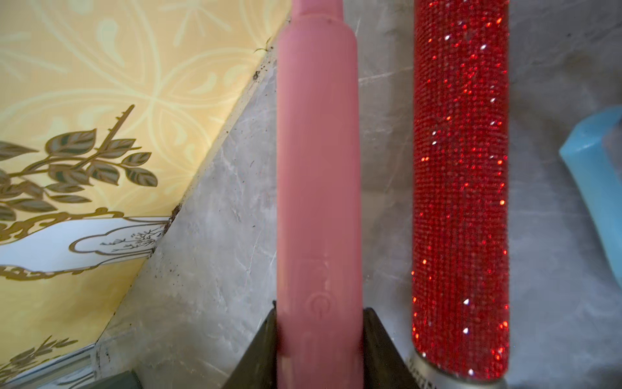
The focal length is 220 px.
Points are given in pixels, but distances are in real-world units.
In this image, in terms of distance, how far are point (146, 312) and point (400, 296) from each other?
434mm

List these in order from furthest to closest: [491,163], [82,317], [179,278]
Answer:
[82,317] > [179,278] > [491,163]

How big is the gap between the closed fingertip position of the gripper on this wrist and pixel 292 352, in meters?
0.022

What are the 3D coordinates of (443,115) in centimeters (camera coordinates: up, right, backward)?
(3.4, 5.8, -9.9)

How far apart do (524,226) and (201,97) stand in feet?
0.913

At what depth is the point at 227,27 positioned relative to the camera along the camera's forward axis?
7.62 inches

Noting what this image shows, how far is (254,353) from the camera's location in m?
0.070

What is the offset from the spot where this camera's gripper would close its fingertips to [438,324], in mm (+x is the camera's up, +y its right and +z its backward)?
(-4, 55, -5)

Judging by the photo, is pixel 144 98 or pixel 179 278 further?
pixel 179 278

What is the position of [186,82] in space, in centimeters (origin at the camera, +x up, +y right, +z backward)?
(10.2, -12.6, -21.1)

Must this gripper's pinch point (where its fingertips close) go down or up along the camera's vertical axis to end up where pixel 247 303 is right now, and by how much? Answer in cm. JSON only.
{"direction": "down", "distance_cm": 5.5}

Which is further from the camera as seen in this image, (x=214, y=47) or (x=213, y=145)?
(x=213, y=145)

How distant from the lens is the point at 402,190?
14.5 cm

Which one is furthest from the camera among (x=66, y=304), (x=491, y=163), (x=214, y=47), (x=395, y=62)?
(x=66, y=304)

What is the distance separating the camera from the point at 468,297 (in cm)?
9.3

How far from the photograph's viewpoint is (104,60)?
0.173 m

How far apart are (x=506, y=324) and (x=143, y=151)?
1.077 ft

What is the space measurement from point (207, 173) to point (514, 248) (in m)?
0.295

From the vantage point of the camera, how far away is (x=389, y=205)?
0.149m

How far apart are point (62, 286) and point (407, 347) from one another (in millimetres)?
504

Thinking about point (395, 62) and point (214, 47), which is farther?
point (214, 47)

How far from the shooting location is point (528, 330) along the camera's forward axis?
11.0 centimetres

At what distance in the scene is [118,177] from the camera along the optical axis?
25.4 cm

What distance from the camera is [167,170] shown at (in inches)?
10.89

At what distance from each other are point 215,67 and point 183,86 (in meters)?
0.036

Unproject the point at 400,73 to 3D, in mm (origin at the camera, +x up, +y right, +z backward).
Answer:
(76, 57, -146)

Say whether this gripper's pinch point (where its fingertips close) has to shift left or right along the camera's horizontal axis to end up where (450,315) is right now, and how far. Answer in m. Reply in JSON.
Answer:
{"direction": "right", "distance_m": 0.059}
